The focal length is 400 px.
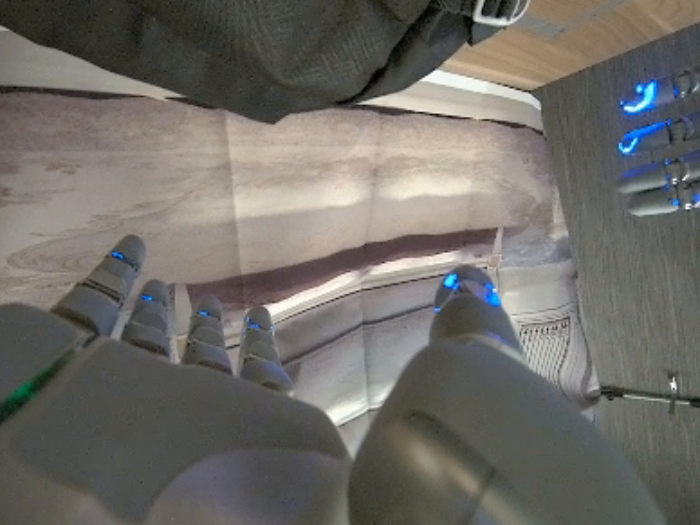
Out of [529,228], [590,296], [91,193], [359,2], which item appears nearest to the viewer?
[359,2]

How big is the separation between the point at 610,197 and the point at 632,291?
352 mm

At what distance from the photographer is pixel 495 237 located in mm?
790

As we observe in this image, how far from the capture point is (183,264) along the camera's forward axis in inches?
14.86

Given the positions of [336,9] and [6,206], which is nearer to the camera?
[336,9]

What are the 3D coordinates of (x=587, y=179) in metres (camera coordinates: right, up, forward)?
(0.941, 0.312, 1.875)

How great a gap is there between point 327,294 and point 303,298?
5.0 cm

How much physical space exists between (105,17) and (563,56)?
2.247ft

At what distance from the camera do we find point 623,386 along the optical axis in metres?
1.880

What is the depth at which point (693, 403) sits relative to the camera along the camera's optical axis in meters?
1.739

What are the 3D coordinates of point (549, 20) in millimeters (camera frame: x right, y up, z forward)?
(232, 270, 547)

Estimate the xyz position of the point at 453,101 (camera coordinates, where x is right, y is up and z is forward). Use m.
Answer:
(0.151, 0.228, 0.663)

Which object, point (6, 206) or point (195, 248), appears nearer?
point (6, 206)

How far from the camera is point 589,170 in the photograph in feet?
6.126

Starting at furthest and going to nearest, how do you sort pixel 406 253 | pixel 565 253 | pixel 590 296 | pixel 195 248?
pixel 590 296 > pixel 565 253 > pixel 406 253 > pixel 195 248

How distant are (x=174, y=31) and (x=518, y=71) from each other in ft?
2.105

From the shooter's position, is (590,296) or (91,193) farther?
(590,296)

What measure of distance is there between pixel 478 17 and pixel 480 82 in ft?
1.676

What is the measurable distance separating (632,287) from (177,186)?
6.303 feet

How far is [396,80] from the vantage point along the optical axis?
0.244 meters

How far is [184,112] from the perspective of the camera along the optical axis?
372mm

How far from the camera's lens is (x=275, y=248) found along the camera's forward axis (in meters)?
0.440

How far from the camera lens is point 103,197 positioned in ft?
1.079
